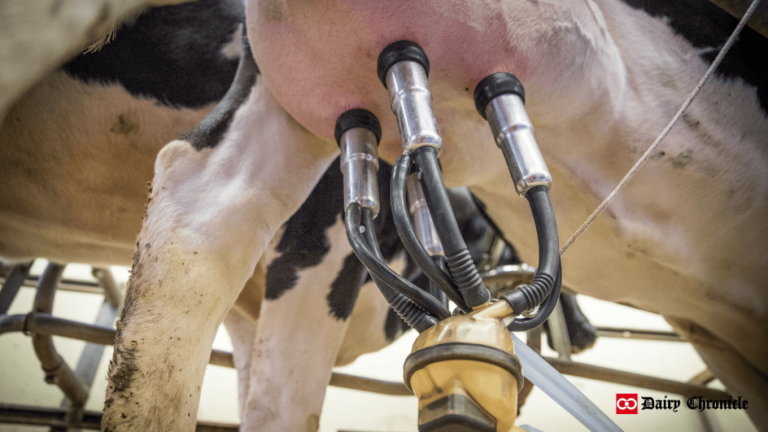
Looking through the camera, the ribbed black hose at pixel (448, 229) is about 31 inches away.
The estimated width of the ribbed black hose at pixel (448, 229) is 1 inch.
